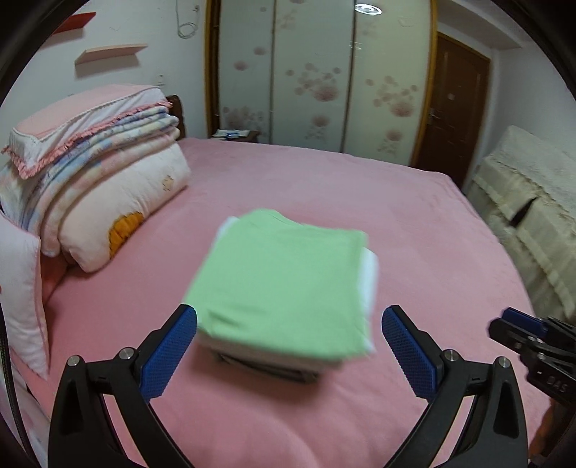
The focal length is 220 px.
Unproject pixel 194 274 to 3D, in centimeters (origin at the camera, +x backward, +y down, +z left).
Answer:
(-50.9, 7.5, 22.8)

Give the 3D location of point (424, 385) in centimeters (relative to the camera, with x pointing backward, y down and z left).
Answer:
(-6.2, 5.6, -5.5)

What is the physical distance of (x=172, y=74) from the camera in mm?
1181

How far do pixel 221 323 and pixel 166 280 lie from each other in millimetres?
334

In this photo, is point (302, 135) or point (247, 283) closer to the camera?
point (247, 283)

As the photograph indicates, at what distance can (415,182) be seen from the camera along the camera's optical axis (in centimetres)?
103.7

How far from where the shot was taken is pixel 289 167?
107.3cm

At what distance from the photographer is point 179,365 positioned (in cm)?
33.6

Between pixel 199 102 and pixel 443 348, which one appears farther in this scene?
pixel 199 102

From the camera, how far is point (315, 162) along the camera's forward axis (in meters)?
1.14

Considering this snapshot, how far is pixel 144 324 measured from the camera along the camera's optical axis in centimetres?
38.7

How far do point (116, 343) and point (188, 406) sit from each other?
0.703 feet

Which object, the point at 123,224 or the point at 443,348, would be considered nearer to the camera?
the point at 443,348

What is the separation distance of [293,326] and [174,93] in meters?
1.92

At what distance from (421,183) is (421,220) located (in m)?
0.43

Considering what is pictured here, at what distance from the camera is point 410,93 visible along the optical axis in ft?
4.43

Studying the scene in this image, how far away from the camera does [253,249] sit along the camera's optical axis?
31.5 centimetres

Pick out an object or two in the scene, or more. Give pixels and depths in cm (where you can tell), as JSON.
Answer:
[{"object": "pillow", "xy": [90, 114]}, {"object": "nightstand", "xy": [251, 137]}, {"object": "cream covered sofa", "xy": [532, 212]}, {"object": "folded light green garment", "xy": [284, 284], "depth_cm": 27.0}, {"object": "pink bed", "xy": [324, 190], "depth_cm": 88.8}]
